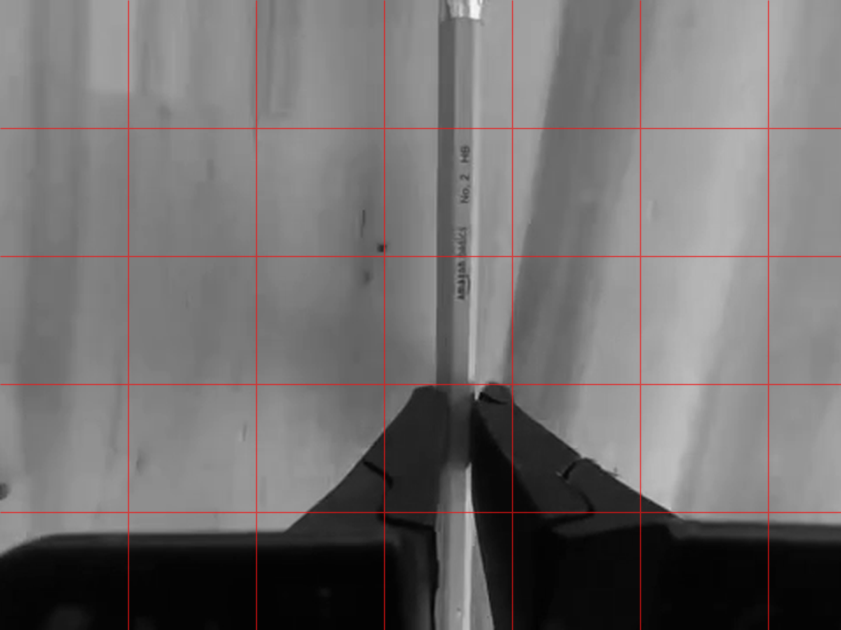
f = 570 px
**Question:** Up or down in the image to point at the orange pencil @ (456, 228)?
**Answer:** Up.

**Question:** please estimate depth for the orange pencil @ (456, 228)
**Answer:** 9.4 cm.

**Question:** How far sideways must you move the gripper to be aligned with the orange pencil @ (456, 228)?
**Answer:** Left by 0.2 cm.

